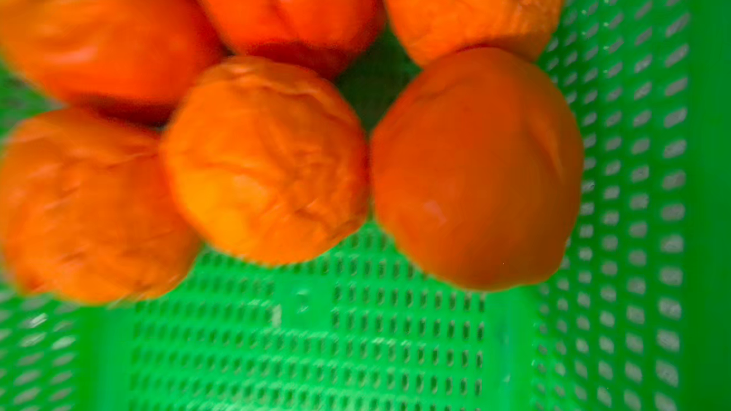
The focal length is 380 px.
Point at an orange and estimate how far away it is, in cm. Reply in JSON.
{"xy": [478, 151], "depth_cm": 10.6}
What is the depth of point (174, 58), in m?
0.143
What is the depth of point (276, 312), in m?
0.178
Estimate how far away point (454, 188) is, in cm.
10.8
